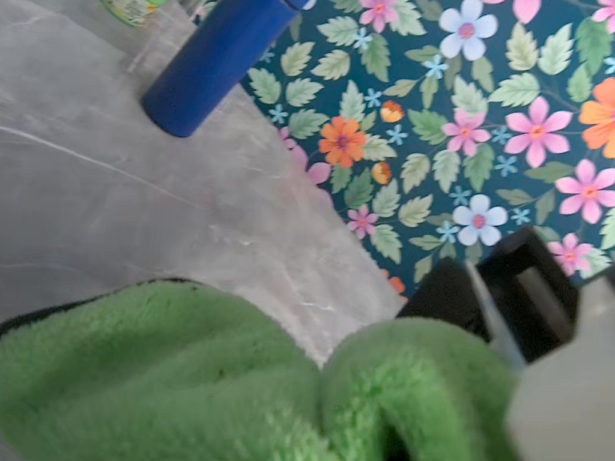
The distance from the camera to the point at (600, 132) is 55.4 cm.
The point at (431, 12) sits 60.1 cm from the camera.
Measured from the camera, the point at (524, 0) is 54.8 cm away.
The z-distance from the camera to the point at (153, 240) is 37.3 cm.
